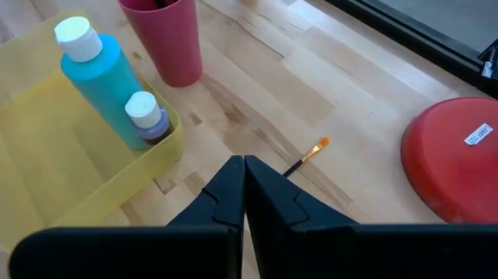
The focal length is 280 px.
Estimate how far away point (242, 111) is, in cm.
34.5
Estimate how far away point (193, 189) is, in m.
0.302
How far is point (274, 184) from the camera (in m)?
0.080
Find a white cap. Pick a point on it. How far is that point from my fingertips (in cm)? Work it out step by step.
Where the fingertips would meet: pixel (248, 169), depth ≈ 10.9 cm
White cap: pixel (78, 40), depth ≈ 19.8 cm
Forward = object depth − fingertip depth = 19.8 − 10.9 = 8.9 cm
Right of the fingertips ≈ -11.1 cm
Down from the fingertips ≈ -7.6 cm
Straight-line distance = √(forward² + right² + down²) = √(8.9² + (-11.1)² + (-7.6)²) = 16.1 cm
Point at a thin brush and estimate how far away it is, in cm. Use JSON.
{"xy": [324, 141], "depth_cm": 31.4}
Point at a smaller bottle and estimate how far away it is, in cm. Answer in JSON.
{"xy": [148, 114], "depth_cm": 23.4}
